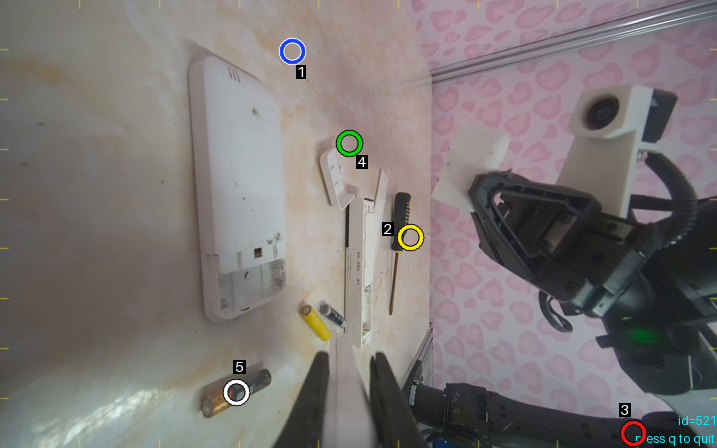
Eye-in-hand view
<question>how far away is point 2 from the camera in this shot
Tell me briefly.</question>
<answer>Approximately 53.7 centimetres.</answer>
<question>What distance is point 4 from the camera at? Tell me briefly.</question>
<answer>About 28.5 centimetres.</answer>
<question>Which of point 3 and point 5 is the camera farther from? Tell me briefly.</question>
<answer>Point 3 is further.</answer>
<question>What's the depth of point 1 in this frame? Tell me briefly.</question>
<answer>Its depth is about 19.8 centimetres.</answer>
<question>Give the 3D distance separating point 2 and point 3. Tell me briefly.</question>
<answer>About 40.8 centimetres apart.</answer>
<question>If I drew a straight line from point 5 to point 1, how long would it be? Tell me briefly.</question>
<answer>It comes to 22.5 centimetres.</answer>
